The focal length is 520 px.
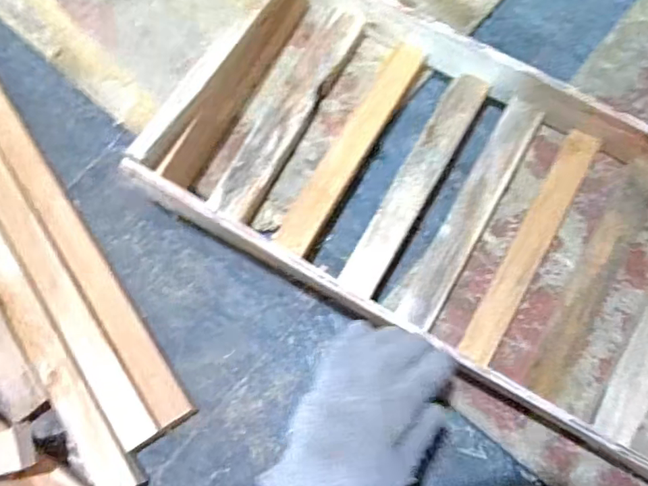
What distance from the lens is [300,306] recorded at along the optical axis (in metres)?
0.550

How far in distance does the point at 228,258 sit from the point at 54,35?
0.335 metres

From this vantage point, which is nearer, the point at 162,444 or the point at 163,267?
the point at 162,444

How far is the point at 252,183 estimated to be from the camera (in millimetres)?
557

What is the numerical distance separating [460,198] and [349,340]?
8.52 inches

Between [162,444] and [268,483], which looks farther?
[162,444]

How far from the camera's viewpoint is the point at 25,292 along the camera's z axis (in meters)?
0.566

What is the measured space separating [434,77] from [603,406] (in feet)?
1.322

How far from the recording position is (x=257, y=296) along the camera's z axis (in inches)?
22.06

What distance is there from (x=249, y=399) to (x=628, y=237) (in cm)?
42.5

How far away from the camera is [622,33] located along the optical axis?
61.3 cm

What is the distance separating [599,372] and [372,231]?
26.7cm

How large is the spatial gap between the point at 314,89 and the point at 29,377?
0.419 metres

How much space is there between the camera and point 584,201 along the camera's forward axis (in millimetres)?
548

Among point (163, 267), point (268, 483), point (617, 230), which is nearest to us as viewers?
point (268, 483)

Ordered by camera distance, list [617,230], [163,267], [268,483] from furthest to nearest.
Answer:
[163,267] → [617,230] → [268,483]

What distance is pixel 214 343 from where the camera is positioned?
55.0 centimetres

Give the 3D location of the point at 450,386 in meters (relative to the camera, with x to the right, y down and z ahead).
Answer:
(0.126, 0.143, 0.489)

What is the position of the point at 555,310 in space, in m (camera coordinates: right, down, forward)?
(0.232, 0.069, 0.496)

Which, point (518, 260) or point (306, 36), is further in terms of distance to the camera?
point (306, 36)

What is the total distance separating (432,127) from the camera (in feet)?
1.859

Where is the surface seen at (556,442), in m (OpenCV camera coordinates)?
(0.227, 0.195, 0.467)

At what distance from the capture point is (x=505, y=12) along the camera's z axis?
636 mm
